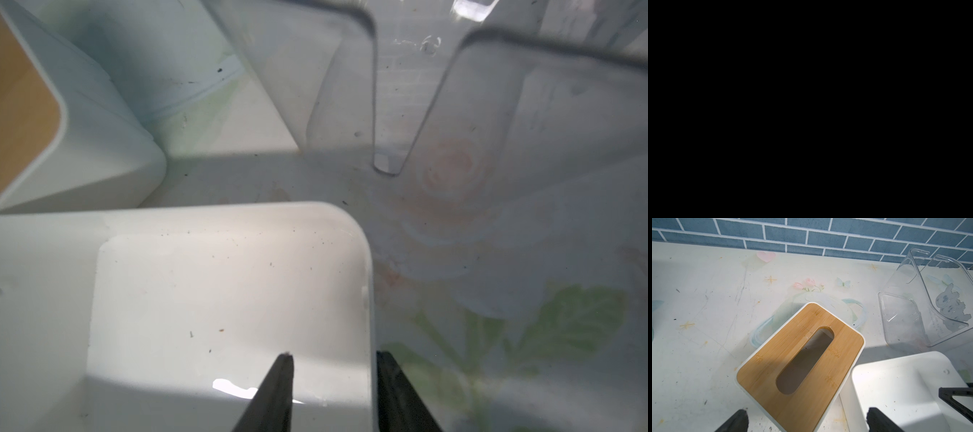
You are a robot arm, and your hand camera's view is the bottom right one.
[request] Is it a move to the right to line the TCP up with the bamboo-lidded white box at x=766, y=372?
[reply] No.
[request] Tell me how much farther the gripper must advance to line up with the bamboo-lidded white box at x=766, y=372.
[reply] Approx. 6.8 cm.
